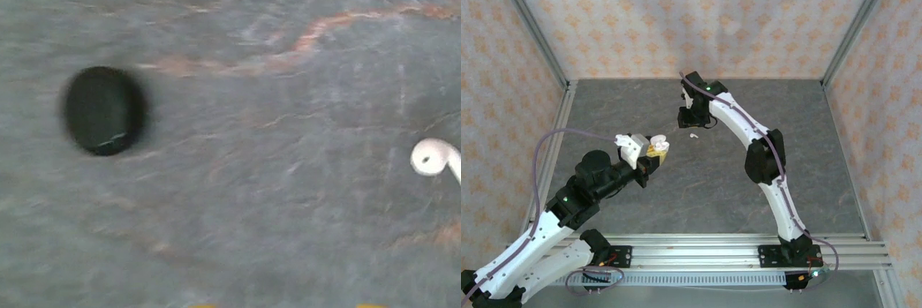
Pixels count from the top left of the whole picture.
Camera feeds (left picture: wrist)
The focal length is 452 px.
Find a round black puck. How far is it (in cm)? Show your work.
Pixel: (104, 110)
Edges: (104, 67), (104, 156)
Span in pixels = 156 - 67 = 89 px
Actual span ≈ 4.8 cm
Depth = focal length × actual span / span in pixels = 452 × 4.8 / 89 = 24.4 cm
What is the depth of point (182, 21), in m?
0.238
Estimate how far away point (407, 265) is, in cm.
21.3
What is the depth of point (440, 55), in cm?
19.9
